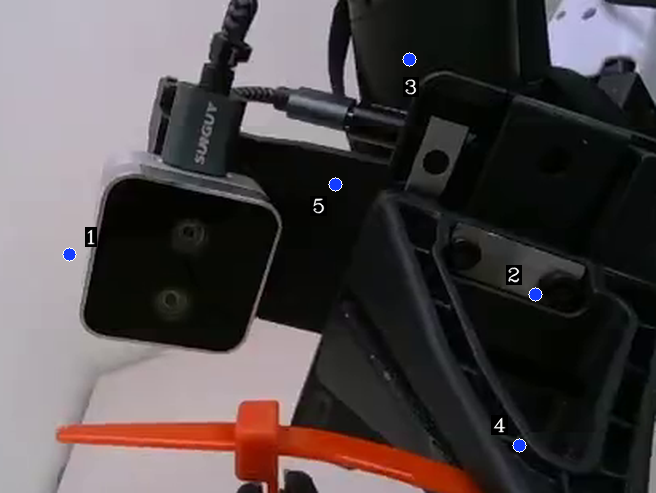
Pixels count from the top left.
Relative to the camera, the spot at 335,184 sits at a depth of 15.9 cm.
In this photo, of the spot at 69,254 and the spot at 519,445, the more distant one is the spot at 69,254.
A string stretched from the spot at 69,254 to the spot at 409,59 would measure 87.3 cm.
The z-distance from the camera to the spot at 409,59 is 21.5 cm.
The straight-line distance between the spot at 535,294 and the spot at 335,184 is 5.5 cm.
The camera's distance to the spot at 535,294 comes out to 13.3 cm.
